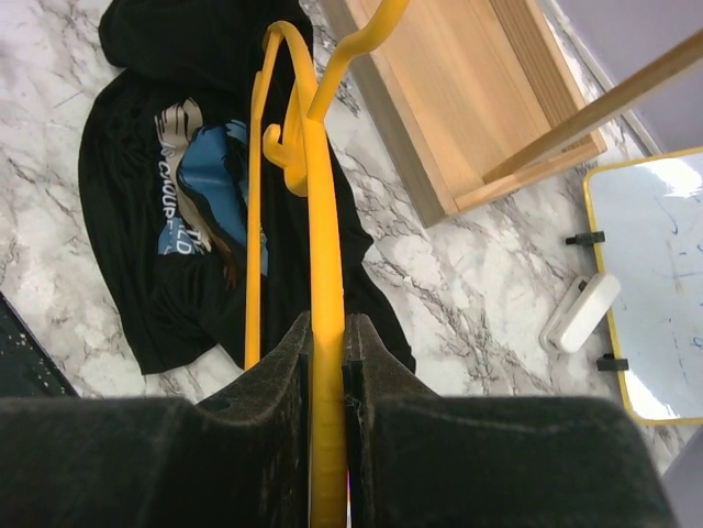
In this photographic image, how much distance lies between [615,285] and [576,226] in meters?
0.093

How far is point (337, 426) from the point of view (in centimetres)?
10.6

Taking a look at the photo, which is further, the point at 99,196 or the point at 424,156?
the point at 424,156

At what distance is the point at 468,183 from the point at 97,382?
425 millimetres

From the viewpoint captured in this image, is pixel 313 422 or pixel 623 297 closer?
pixel 313 422

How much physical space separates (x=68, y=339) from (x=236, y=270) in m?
0.162

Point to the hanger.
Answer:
(320, 198)

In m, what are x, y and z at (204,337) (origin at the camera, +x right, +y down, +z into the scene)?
(-0.134, 0.064, 0.387)

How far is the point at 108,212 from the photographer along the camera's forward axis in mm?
386

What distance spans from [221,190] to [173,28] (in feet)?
0.475

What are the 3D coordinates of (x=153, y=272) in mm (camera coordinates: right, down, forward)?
(-172, 5, 369)

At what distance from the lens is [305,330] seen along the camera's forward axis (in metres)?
0.122

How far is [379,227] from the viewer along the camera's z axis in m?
0.466

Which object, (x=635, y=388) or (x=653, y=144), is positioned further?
(x=653, y=144)

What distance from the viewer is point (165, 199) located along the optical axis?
0.377m

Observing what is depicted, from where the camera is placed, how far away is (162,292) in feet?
1.186

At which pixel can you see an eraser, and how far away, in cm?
(581,311), 46.7 cm

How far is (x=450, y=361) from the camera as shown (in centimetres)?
46.2

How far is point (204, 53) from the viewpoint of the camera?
1.204ft
